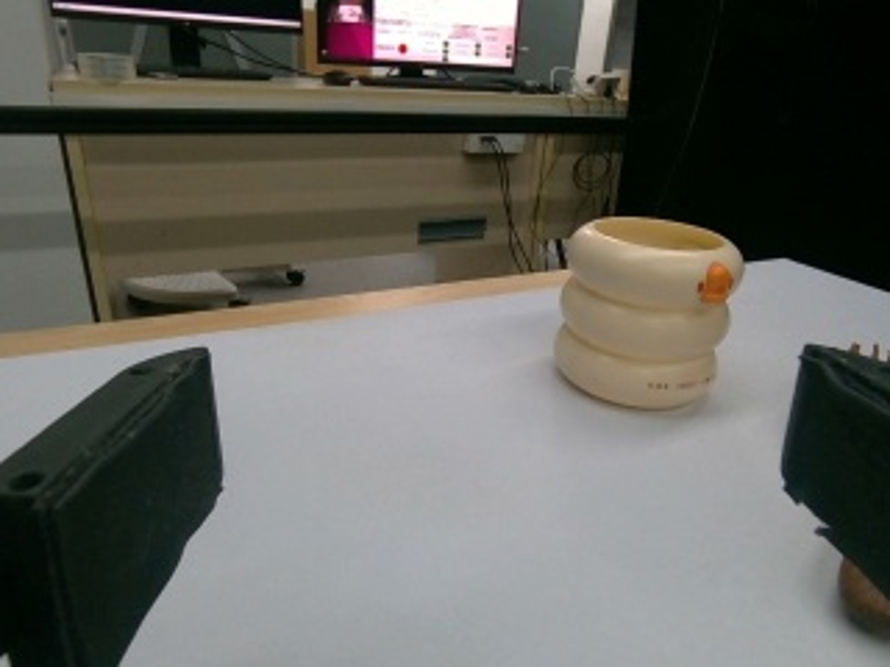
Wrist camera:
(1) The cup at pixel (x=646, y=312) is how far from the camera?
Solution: 34.2 cm
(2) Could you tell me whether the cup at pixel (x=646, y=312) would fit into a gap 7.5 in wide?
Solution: yes
